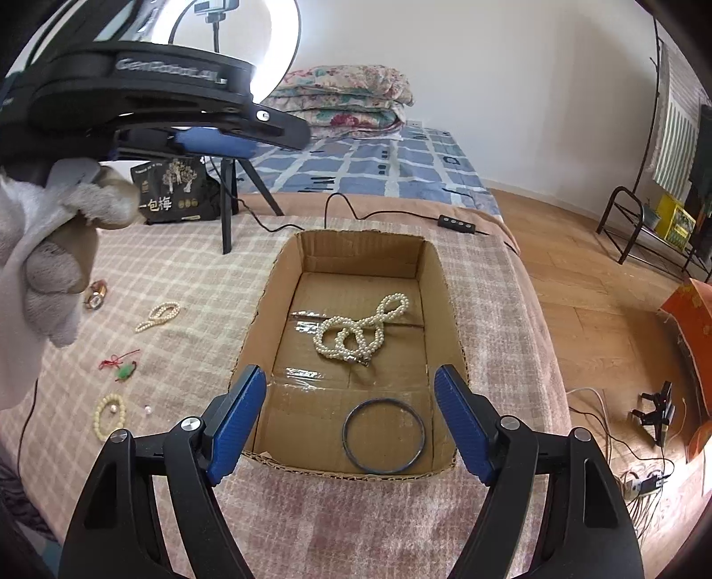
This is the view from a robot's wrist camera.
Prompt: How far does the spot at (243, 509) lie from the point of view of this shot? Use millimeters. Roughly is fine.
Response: Around 165 millimetres.

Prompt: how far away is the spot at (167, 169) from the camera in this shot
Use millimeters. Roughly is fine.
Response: Estimated at 428 millimetres.

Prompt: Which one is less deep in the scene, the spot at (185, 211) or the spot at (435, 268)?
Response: Looks like the spot at (435, 268).

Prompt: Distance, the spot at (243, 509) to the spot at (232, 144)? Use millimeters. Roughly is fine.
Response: Roughly 282 millimetres in a straight line.

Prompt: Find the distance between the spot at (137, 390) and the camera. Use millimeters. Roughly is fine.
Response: Roughly 234 millimetres.

